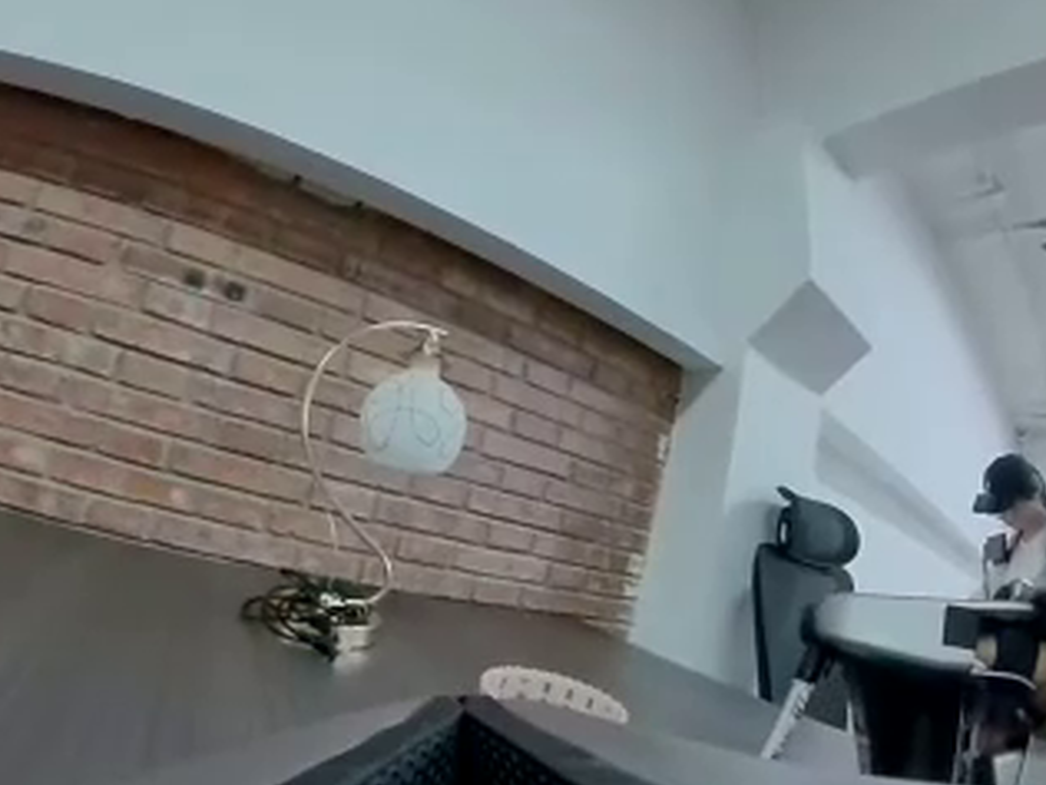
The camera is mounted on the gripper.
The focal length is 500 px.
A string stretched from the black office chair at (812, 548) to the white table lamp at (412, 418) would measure 105.0 cm.
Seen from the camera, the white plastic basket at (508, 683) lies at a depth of 29.7 cm.
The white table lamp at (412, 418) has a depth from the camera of 56.6 cm.
